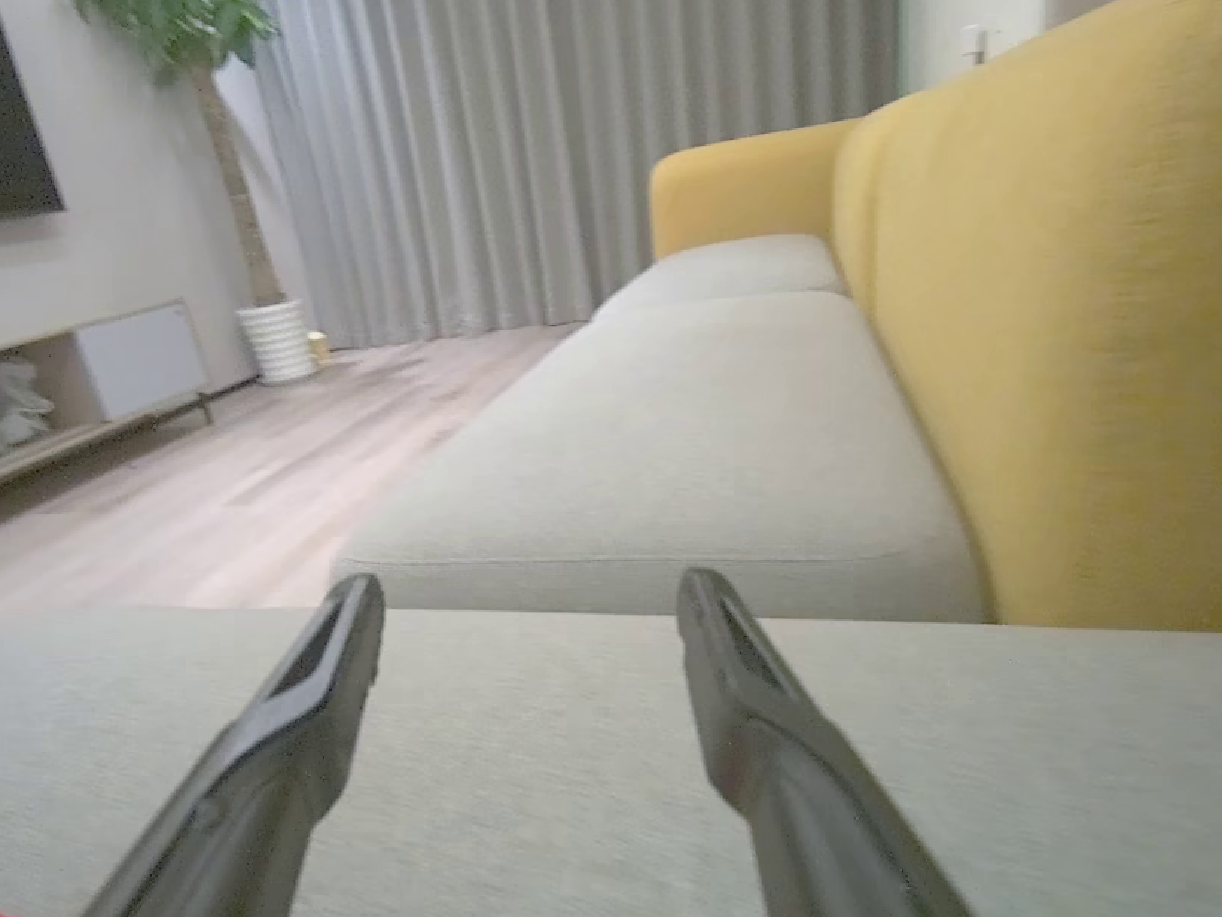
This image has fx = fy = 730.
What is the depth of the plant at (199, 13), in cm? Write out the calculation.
Actual size: about 74.5 cm
Edge pixels: (79, 13), (267, 13)
Size in the image = 267 - 79 = 188 px
Distance from the camera = focal length * actual size / size in the image = 730 * 74.5 / 188 = 289.3 cm
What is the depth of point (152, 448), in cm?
277.7
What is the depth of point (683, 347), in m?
1.07
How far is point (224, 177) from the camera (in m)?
3.27
